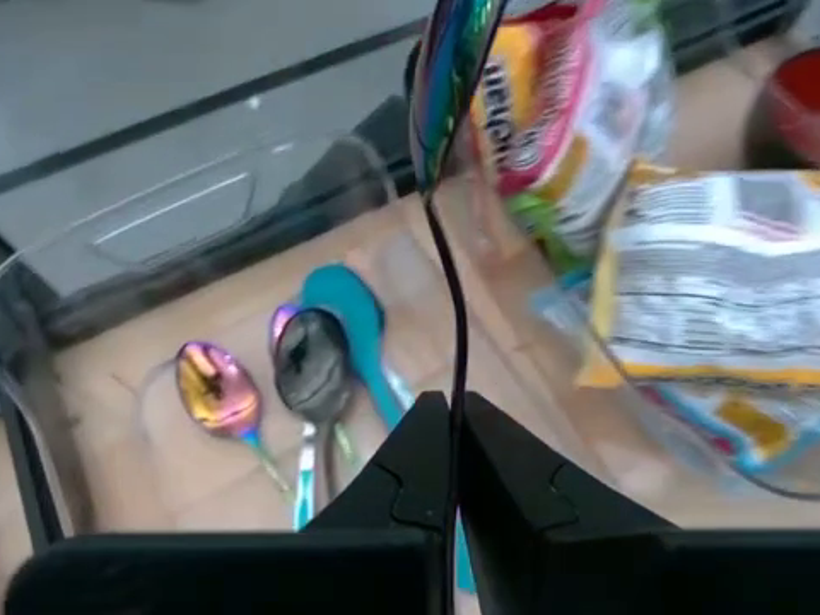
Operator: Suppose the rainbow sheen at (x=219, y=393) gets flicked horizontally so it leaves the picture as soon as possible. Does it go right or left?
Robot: left
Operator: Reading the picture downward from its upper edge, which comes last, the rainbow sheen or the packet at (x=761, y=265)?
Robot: the rainbow sheen
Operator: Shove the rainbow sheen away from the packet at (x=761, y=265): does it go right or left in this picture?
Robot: left
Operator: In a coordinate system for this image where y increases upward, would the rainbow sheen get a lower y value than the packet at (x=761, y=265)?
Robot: yes
